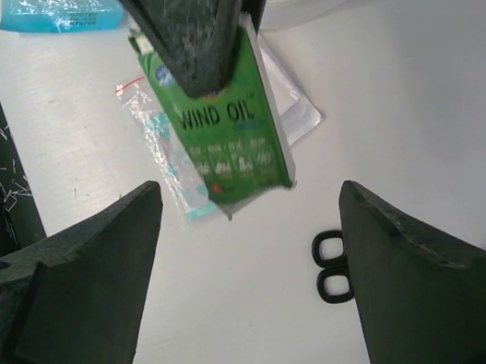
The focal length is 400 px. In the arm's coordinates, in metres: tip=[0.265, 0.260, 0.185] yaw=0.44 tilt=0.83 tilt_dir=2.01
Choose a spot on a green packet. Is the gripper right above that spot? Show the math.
Green packet: at (226, 123)
Going straight down, the gripper lands at: (250, 188)
Offset right in the picture ≈ -0.007 m
Offset up in the picture ≈ 0.024 m
Picture right, in the arm's axes = (cos(yaw), sin(yaw)) = (cos(0.44), sin(0.44)) = (0.905, 0.426)
Picture up, in the arm's axes = (-sin(yaw), cos(yaw)) = (-0.426, 0.905)
Move = offset right × picture right + offset up × picture up = -0.007 × (0.905, 0.426) + 0.024 × (-0.426, 0.905) = (-0.017, 0.019) m
New position = tip + move = (0.265, 0.260) + (-0.017, 0.019) = (0.248, 0.279) m
Distance to move = √((-0.017)² + 0.019²) = 0.025 m
Lined up (within 0.02 m)? 0.025 ≥ 0.02, so no
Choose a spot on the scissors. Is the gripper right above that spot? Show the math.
Scissors: at (334, 266)
Going straight down, the gripper lands at: (250, 188)
Offset right in the picture ≈ 0.069 m
Offset up in the picture ≈ -0.097 m
Picture right, in the arm's axes = (cos(yaw), sin(yaw)) = (cos(0.44), sin(0.44)) = (0.905, 0.426)
Picture up, in the arm's axes = (-sin(yaw), cos(yaw)) = (-0.426, 0.905)
Move = offset right × picture right + offset up × picture up = 0.069 × (0.905, 0.426) + (-0.097) × (-0.426, 0.905) = (0.104, -0.058) m
New position = tip + move = (0.265, 0.260) + (0.104, -0.058) = (0.369, 0.202) m
Distance to move = √(0.104² + (-0.058)²) = 0.119 m
Lined up (within 0.02 m)? 0.119 ≥ 0.02, so no
